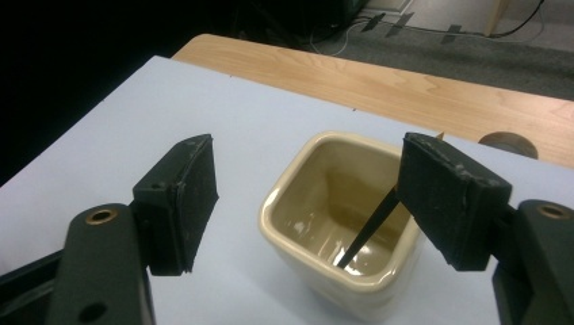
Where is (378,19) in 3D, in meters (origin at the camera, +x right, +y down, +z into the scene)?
(0.492, -0.765, 1.570)

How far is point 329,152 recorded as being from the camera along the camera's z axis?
19.6 centimetres

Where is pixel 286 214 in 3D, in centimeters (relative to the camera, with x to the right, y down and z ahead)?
(0.0, 3.3, 18.8)

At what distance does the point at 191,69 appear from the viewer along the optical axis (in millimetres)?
476

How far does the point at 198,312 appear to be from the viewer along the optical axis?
25.1 centimetres

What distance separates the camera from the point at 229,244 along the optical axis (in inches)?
11.06

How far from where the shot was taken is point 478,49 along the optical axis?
126.9 centimetres

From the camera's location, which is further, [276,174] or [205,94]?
[205,94]

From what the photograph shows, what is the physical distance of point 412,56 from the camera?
1.345 metres

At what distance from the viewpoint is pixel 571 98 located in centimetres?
102.9

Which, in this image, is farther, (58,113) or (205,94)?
(58,113)

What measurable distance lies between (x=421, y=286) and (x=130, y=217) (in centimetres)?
21.9

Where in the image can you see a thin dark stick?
[368,226]

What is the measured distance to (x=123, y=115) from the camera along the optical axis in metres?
0.448

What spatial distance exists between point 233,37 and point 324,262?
1488mm

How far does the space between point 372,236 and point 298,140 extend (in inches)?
5.35

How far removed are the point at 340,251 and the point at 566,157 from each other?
9.01 inches
